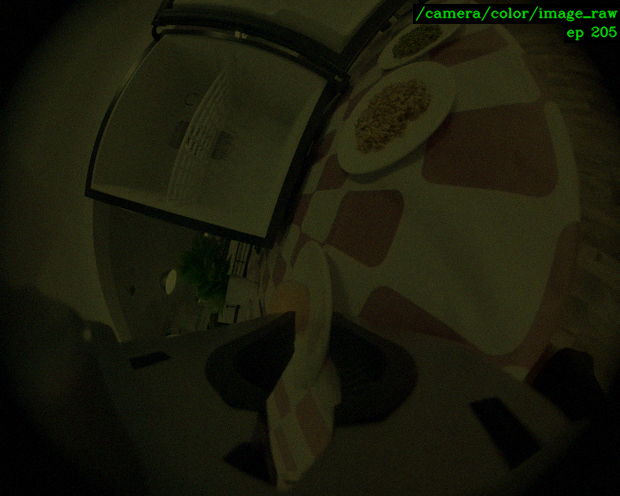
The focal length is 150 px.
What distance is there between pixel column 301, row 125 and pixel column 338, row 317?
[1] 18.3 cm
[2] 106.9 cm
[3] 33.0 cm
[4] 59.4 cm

[3] 33.0 cm

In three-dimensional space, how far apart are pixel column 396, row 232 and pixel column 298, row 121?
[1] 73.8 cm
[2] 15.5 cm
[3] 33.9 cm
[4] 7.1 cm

[3] 33.9 cm

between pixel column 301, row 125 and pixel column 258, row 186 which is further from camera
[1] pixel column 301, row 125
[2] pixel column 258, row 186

[2] pixel column 258, row 186

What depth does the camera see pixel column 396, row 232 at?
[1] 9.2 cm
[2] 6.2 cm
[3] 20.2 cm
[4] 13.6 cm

[1] 9.2 cm

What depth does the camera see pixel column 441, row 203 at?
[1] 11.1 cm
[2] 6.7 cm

[2] 6.7 cm

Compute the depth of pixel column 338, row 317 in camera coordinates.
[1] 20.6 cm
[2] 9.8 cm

[2] 9.8 cm

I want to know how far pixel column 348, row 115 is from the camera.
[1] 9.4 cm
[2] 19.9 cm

[2] 19.9 cm

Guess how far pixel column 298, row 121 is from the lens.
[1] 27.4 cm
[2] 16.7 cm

[1] 27.4 cm

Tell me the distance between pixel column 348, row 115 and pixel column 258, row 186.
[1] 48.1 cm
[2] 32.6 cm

[2] 32.6 cm

